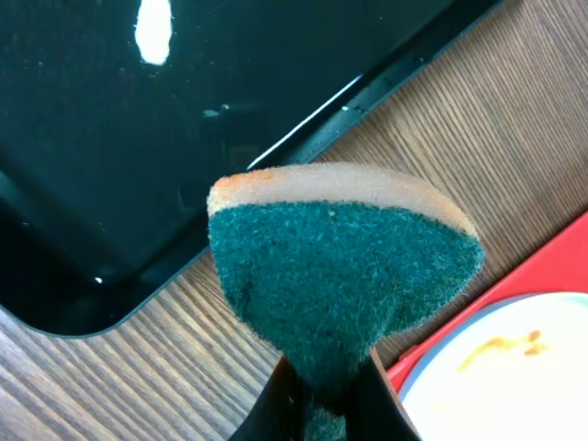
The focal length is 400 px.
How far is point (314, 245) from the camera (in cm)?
6.9
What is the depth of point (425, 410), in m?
0.23
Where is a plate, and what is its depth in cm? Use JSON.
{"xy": [544, 373], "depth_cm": 24.6}
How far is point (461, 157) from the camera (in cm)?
20.8
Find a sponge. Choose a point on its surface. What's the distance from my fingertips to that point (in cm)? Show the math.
Where the fingertips would meet: at (324, 361), depth ≈ 9.5 cm
Sponge: at (348, 251), depth ≈ 7.0 cm
Forward = object depth - fingertip depth = 7.0 - 9.5 = -2.5 cm
Right of the fingertips ≈ 0.4 cm
Down from the fingertips ≈ -2.8 cm
Straight-line distance = sqrt(forward^2 + right^2 + down^2) = sqrt((-2.5)^2 + 0.4^2 + (-2.8)^2) = 3.8 cm
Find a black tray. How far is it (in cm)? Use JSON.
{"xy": [71, 273], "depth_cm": 17.1}
